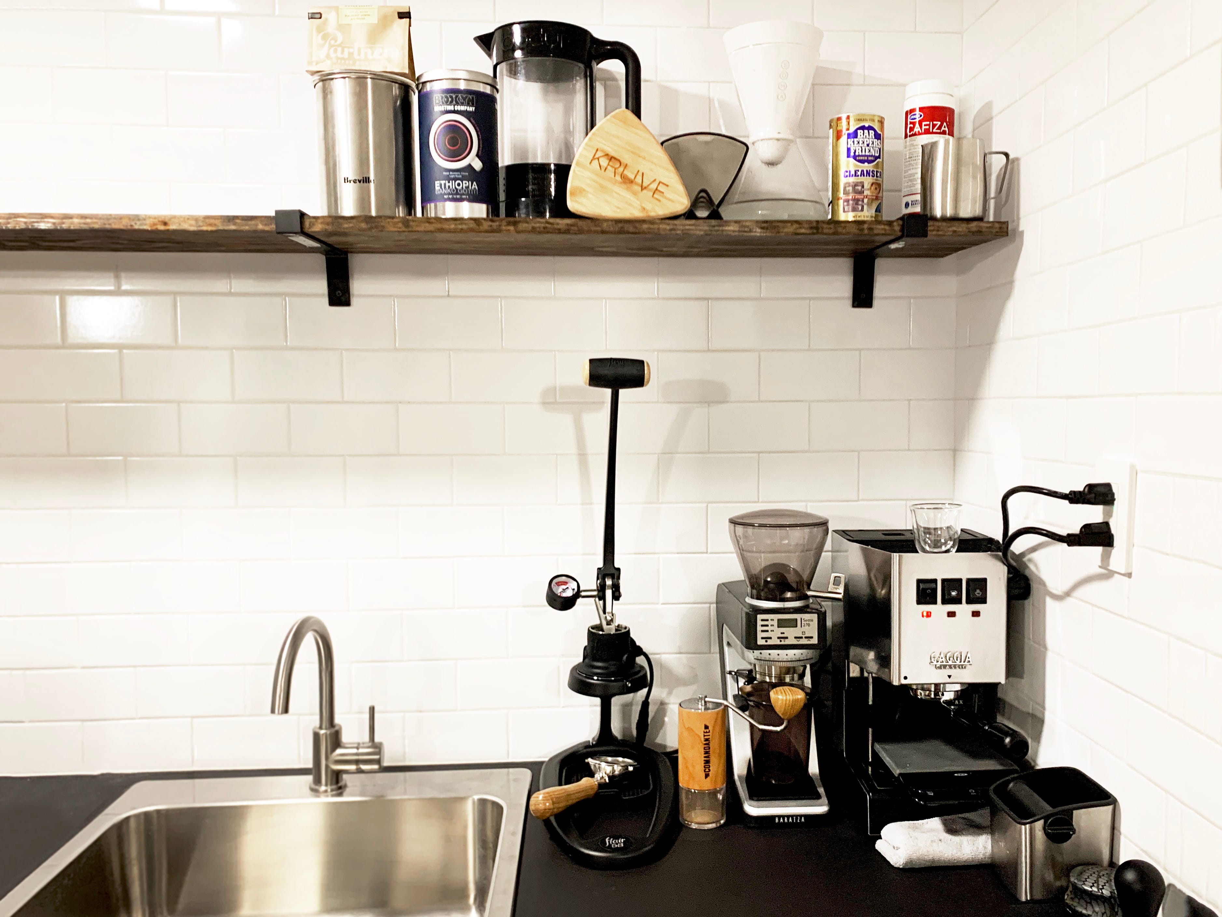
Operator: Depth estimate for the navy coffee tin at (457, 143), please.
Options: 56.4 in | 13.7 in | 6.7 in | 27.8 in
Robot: 56.4 in
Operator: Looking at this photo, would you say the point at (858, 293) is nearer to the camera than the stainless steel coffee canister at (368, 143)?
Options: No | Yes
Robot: No
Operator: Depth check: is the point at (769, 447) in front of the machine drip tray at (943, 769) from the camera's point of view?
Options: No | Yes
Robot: No
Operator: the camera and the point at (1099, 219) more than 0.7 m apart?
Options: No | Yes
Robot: Yes
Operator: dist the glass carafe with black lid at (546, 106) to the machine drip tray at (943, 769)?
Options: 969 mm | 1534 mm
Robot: 969 mm
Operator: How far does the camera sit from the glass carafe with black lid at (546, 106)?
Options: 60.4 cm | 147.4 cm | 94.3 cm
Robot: 147.4 cm
